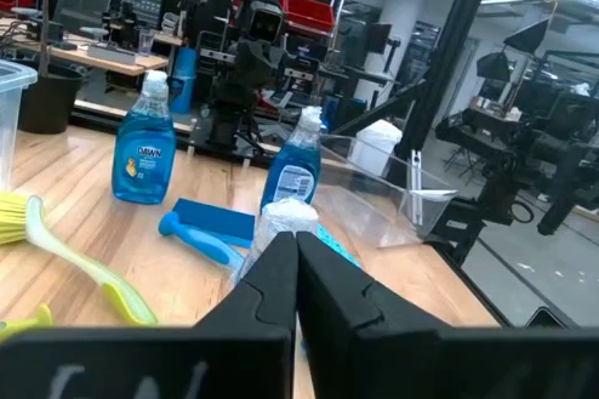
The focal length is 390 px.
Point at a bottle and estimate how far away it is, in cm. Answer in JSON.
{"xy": [143, 157], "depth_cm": 48.6}
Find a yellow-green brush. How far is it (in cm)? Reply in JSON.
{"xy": [17, 224], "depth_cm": 36.1}
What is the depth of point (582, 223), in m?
4.25
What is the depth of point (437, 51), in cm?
71.1
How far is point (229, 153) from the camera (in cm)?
74.4
